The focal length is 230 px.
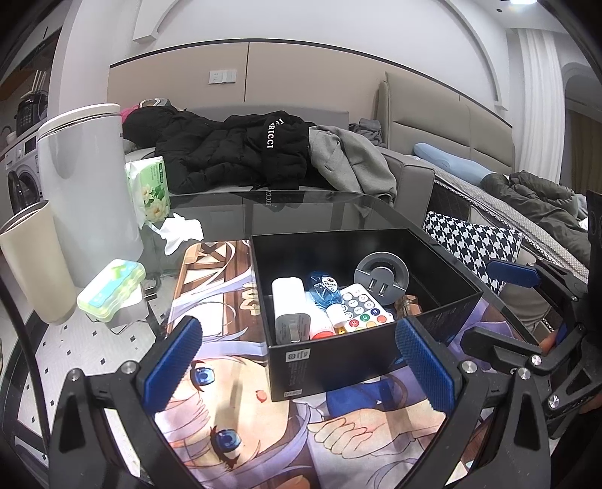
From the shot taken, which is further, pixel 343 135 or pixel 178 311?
pixel 343 135

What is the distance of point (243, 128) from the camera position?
904 mm

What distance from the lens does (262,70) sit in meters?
1.10

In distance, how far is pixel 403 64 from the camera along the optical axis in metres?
1.14

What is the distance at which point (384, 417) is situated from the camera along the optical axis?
13.0 centimetres

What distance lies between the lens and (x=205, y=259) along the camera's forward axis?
0.29 metres

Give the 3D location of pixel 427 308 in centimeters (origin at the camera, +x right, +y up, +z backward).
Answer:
(13.3, -6.1, -20.9)

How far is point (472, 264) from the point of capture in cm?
52.0

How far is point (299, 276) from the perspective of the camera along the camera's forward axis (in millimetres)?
233

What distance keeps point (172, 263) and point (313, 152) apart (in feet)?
2.28

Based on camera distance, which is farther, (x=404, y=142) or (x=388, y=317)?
(x=404, y=142)

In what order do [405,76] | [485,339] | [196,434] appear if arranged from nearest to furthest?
1. [485,339]
2. [196,434]
3. [405,76]

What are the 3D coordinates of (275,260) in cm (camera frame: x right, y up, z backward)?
(-2.3, -1.0, -21.6)

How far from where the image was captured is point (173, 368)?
0.08 metres

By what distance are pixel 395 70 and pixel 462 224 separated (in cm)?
132.7

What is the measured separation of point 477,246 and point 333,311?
59.7 centimetres

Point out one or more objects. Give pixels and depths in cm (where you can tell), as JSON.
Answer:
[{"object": "beige cup", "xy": [30, 263]}, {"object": "tissue pack", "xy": [149, 188], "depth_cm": 33.3}, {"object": "sofa", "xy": [412, 186], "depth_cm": 85.5}, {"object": "white charger", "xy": [289, 307], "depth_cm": 16.9}, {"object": "black open box", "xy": [444, 260], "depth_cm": 19.0}, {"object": "white cylinder appliance", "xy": [83, 188]}]

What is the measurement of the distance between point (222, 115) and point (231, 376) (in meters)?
1.42
